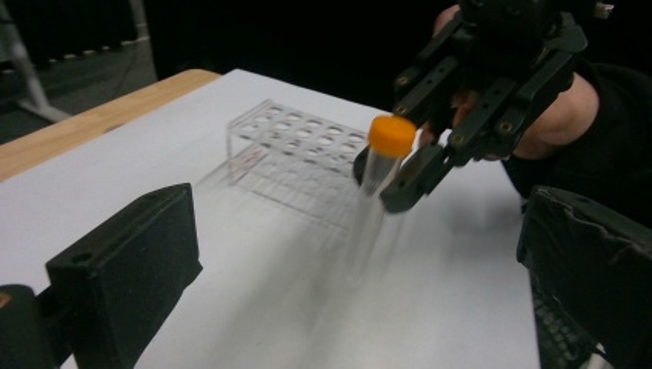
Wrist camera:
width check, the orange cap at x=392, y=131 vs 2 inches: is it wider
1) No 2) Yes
1

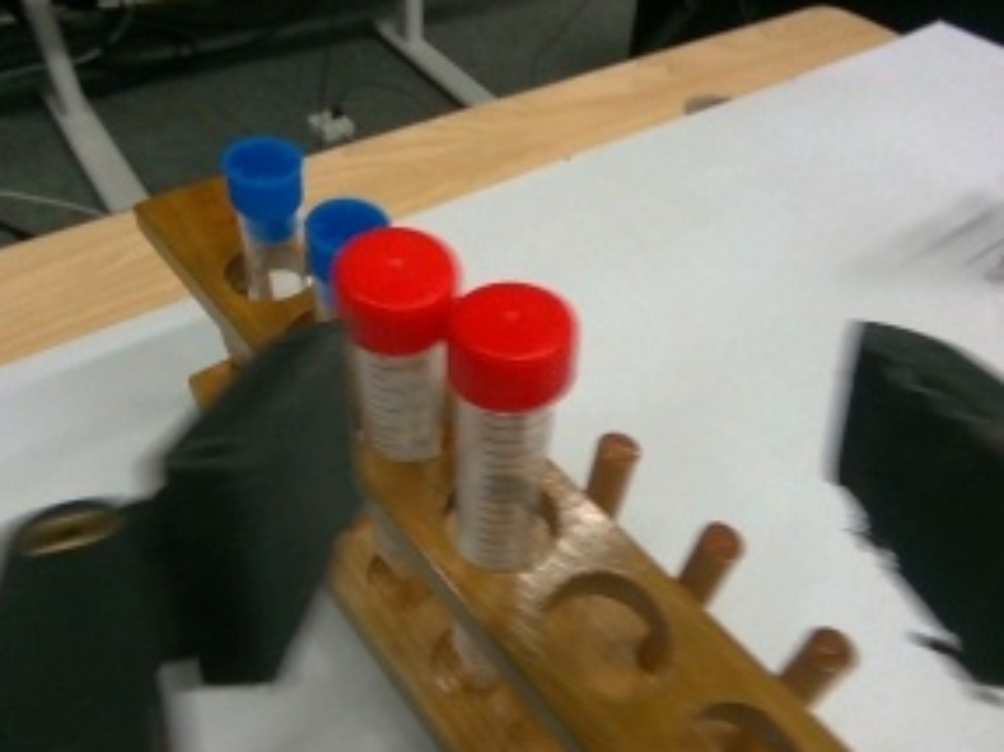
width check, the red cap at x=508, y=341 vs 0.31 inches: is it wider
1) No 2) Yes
2

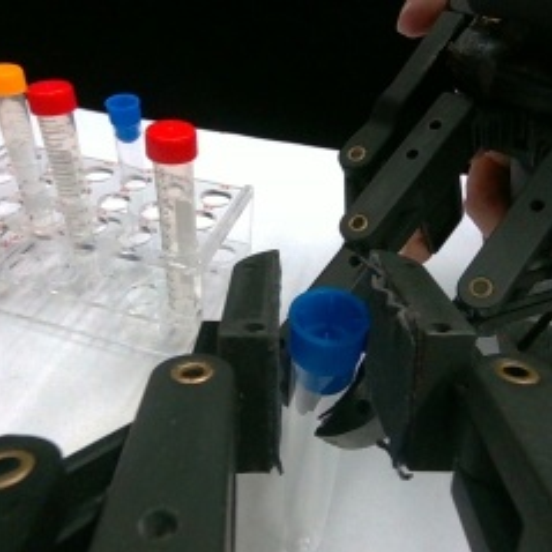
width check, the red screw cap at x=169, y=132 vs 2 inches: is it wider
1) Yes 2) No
2

